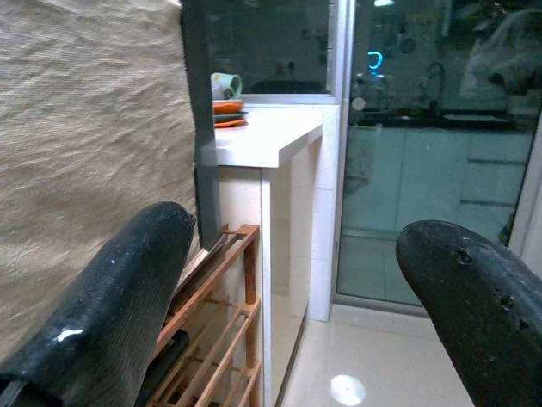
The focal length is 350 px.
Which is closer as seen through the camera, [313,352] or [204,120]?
[204,120]

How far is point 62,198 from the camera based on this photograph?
0.27 metres

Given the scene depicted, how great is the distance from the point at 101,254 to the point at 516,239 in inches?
51.90

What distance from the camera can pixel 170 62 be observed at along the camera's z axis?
38.7 centimetres

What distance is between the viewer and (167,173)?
394 millimetres

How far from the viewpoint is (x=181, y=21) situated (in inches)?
15.96

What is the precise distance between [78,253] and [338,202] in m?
0.95

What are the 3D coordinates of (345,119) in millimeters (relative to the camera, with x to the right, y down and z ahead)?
(232, -263, 1085)

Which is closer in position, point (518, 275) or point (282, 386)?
point (518, 275)

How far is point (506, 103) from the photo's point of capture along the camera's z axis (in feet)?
3.39

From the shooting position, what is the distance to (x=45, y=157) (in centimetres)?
25.1

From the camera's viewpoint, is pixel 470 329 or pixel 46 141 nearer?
pixel 470 329

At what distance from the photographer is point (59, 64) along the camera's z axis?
0.26 meters

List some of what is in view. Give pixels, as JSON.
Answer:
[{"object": "white counter", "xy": [270, 133]}]

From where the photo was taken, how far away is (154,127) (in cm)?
36.5

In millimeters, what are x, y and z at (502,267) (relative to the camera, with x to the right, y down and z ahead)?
(45, 12, 67)

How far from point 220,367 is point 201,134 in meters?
0.38

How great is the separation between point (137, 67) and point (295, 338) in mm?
930
